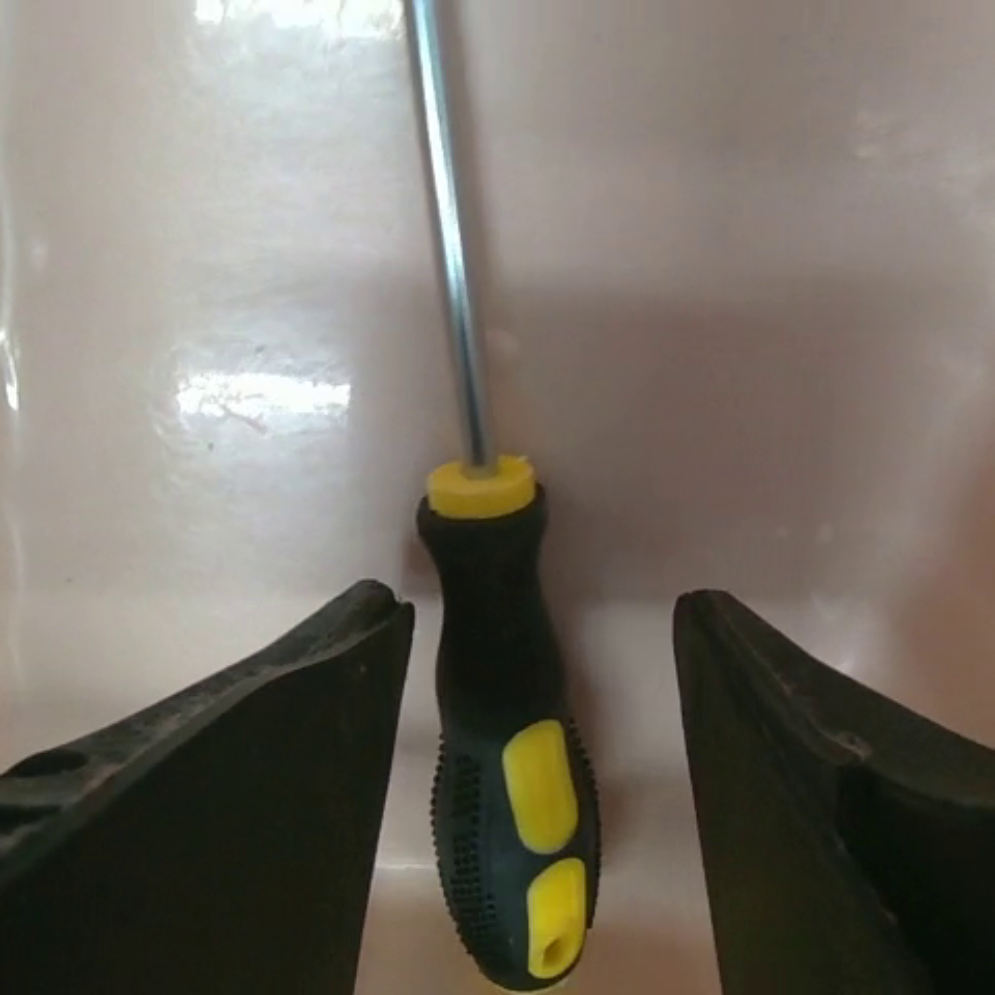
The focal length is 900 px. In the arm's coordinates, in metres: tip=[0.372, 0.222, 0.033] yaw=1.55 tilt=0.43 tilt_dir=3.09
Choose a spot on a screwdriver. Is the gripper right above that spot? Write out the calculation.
Screwdriver: at (515, 797)
Spot straight below the gripper: (539, 603)
Gap right in the picture ≈ -0.003 m
Gap up in the picture ≈ -0.029 m
Picture right, in the arm's axes = (cos(yaw), sin(yaw)) = (cos(1.55), sin(1.55)) = (0.021, 1.000)
Picture up, in the arm's axes = (-sin(yaw), cos(yaw)) = (-1.000, 0.021)
Move = gap right × picture right + gap up × picture up = -0.003 × (0.021, 1.000) + (-0.029) × (-1.000, 0.021) = (0.029, -0.004) m
Target = tip + move = (0.372, 0.222) + (0.029, -0.004) = (0.401, 0.218) m
Distance to move = √(0.029² + (-0.004)²) = 0.029 m
Lined up (within 0.02 m)? 0.029 ≥ 0.02, so no
